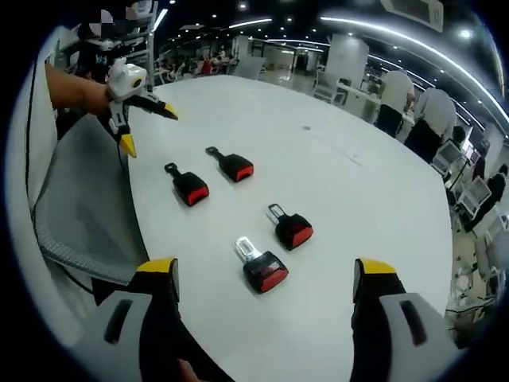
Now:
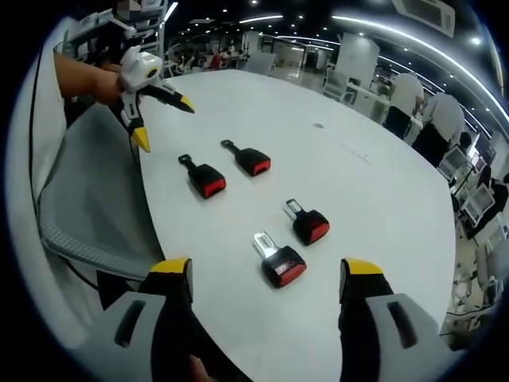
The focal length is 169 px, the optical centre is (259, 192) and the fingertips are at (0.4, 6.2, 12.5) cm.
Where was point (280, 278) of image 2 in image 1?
[261, 283]
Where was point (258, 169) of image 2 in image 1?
[240, 175]
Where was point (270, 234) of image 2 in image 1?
[252, 239]
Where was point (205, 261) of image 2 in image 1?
[190, 266]
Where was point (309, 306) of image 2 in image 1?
[293, 311]
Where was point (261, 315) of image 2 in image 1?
[243, 320]
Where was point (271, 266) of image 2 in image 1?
[252, 272]
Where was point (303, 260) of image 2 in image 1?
[284, 265]
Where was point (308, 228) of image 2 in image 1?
[290, 233]
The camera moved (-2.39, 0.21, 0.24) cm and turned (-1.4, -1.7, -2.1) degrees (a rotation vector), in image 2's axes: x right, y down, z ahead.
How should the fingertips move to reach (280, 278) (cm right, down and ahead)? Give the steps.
Match in image 1: (261, 283)
Lens distortion: too large to triangulate
Depth ≈ 20.1 cm
Right of the camera ≈ 2.7 cm
Down from the camera ≈ 11.2 cm
From the fingertips = (right, down, depth) − fingertips = (2.7, 11.2, 20.1) − (0.4, 6.2, 12.5) = (2.3, 5.0, 7.6) cm
Between the fingers? no
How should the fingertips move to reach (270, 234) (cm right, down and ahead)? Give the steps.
Match in image 1: (252, 239)
Lens distortion: small
With the camera's turn undone = (252, 239) rotated by (1.4, 1.7, 2.1) degrees = (255, 234)
Disparity in x = 255 − 270 = -15 px
Pixels from centre = 255 − 259 = -4 px
Depth = (focal length × move right − pixels from centre × move ahead) ÷ disparity = (169 × (-2.39) − (-4) × 0.24) ÷ (-15) = (-403.91 − (-0.96)) ÷ (-15) = -402.95 ÷ (-15) = 26.9 cm
Right of the camera = (x − centre x) × depth ÷ focal length = (270 − 259) × 26.9 ÷ 169 = 1.8 cm
Down from the camera = (y − centre y) × depth ÷ focal length = (234 − 192) × 26.9 ÷ 169 = 6.7 cm
From the fingertips = (right, down, depth) − fingertips = (1.8, 6.7, 26.9) − (0.4, 6.2, 12.5) = (1.4, 0.5, 14.4) cm
Between the fingers? no
